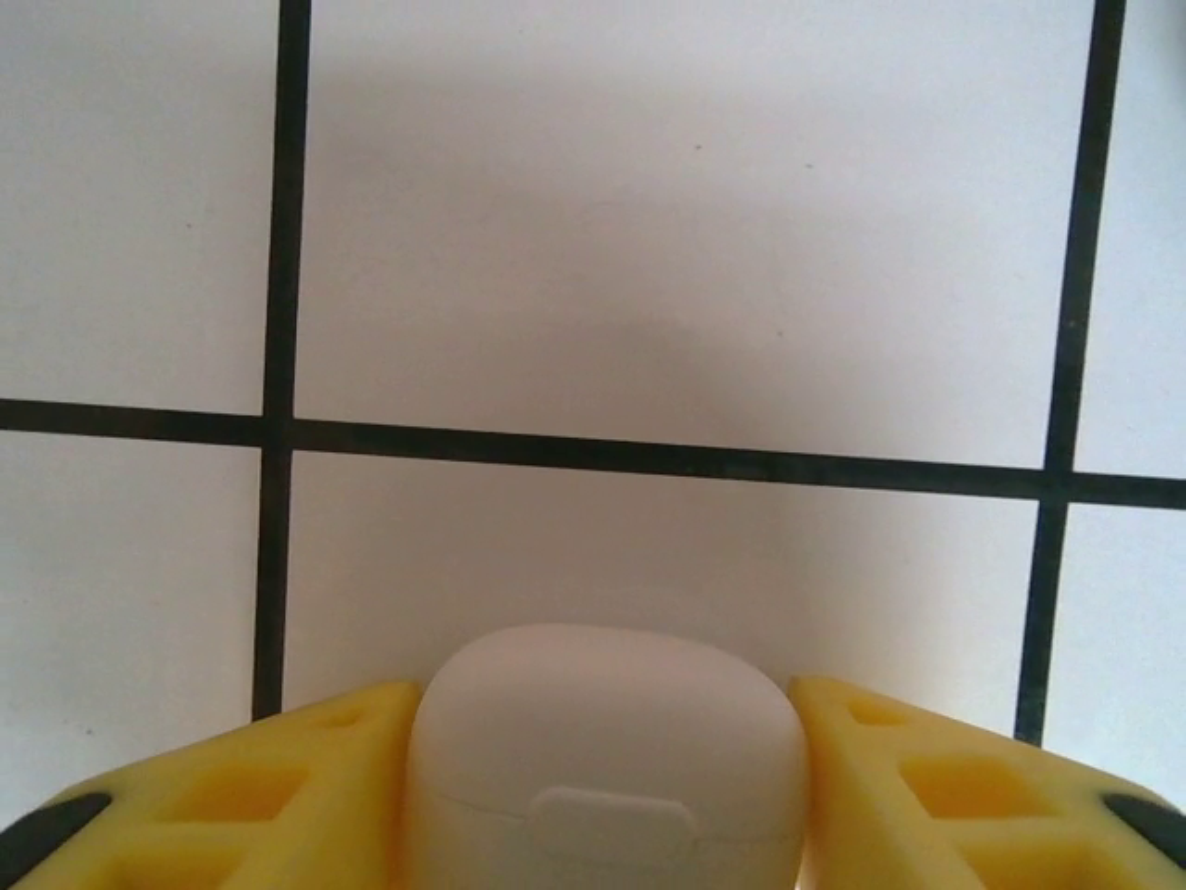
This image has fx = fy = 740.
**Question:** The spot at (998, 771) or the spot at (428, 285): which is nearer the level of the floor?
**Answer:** It's the spot at (428, 285).

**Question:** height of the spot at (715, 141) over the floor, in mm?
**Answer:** Its height is 0 mm.

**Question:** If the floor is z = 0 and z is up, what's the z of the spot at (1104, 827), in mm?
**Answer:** Its height is 38 mm.

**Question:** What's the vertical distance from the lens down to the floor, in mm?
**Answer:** It's 92 mm up.

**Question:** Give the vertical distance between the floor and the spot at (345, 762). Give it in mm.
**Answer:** Its height is 26 mm.

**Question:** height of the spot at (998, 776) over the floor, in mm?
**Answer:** Its height is 29 mm.

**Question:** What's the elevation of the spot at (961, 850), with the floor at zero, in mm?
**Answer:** It's 40 mm up.

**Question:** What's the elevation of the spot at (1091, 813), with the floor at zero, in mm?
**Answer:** Its height is 36 mm.

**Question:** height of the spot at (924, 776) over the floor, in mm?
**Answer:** Its height is 27 mm.

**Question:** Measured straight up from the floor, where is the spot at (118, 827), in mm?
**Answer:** It's 36 mm up.

